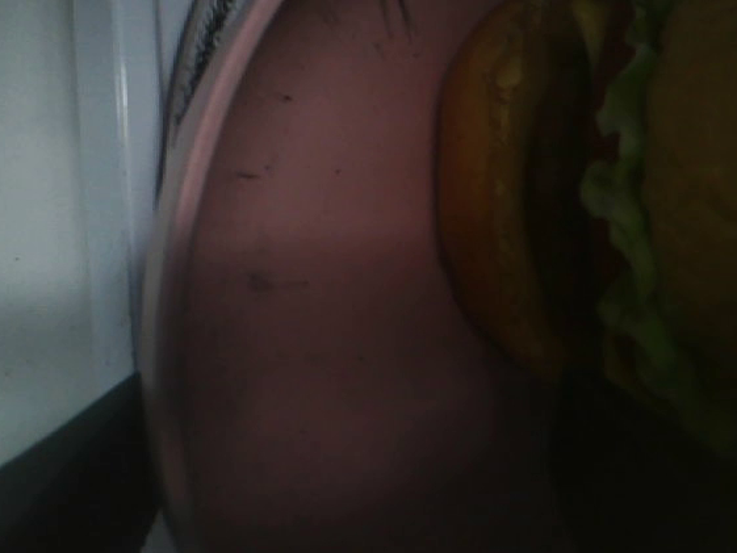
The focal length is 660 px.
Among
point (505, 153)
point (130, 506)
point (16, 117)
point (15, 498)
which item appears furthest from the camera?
point (16, 117)

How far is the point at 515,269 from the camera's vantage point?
0.452ft

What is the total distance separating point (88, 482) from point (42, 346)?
0.310 ft

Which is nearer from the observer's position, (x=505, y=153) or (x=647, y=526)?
(x=647, y=526)

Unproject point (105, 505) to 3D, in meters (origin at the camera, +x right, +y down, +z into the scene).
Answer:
(-0.037, 0.032, 0.093)

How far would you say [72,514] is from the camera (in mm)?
83

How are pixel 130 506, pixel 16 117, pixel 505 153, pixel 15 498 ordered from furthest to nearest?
1. pixel 16 117
2. pixel 505 153
3. pixel 130 506
4. pixel 15 498

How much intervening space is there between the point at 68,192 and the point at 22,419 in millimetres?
59

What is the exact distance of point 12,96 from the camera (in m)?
0.16

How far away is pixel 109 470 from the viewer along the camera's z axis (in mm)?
94

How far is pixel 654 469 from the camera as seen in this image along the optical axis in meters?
0.09

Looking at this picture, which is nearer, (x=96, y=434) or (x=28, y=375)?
(x=96, y=434)

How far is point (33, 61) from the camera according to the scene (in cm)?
16.4

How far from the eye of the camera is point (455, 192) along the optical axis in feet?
0.47

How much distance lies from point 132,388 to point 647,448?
77 millimetres

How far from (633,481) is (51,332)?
142 mm

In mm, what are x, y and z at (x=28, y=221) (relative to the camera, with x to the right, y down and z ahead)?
(-86, -14, 165)

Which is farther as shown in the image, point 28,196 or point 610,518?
point 28,196

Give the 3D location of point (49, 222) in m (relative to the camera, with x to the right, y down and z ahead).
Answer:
(-0.082, -0.014, 0.168)

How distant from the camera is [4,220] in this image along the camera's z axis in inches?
6.38

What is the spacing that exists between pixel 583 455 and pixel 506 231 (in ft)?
0.16

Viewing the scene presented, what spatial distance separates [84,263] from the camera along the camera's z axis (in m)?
0.17
